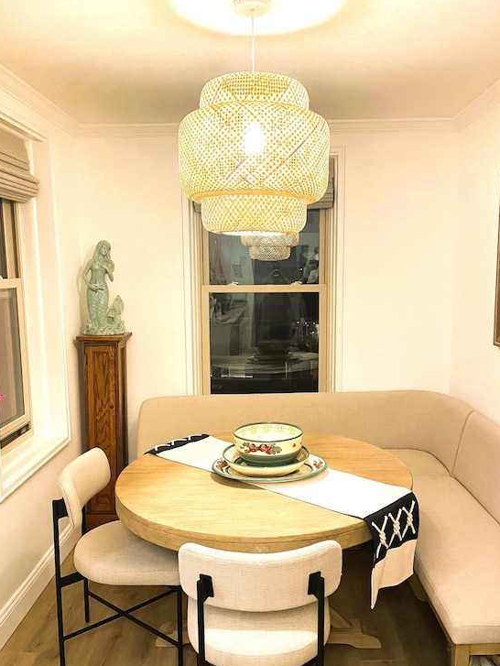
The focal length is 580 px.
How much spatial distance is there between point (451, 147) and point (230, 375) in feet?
6.70

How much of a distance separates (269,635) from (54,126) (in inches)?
111

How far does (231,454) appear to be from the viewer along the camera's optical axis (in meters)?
2.55

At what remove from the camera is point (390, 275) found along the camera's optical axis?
3.70 m

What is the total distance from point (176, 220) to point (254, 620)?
99.2 inches

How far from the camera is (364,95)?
9.93ft

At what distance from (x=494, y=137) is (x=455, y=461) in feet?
5.69

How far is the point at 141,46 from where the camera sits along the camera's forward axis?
2.33 m

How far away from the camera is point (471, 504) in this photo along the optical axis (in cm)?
270

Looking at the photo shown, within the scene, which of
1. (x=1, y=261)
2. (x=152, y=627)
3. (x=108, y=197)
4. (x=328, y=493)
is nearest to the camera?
(x=328, y=493)

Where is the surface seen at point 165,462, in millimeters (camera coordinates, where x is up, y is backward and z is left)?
(-571, -2553, 374)

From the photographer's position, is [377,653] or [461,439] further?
[461,439]

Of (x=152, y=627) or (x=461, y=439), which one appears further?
(x=461, y=439)

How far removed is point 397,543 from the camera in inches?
79.3

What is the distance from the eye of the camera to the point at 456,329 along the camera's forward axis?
12.0ft

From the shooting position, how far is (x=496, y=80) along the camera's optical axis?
2.78 meters

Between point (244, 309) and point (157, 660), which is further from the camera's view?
point (244, 309)

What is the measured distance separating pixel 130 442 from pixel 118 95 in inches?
83.0

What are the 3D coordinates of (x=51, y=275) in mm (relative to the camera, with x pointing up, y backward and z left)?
(321, -3263, 1108)

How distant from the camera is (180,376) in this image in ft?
12.4

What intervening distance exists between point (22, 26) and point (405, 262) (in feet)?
8.15

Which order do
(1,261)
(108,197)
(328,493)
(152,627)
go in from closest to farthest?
(328,493)
(152,627)
(1,261)
(108,197)

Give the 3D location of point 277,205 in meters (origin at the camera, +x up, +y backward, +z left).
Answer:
(0.45, -2.08, -0.10)
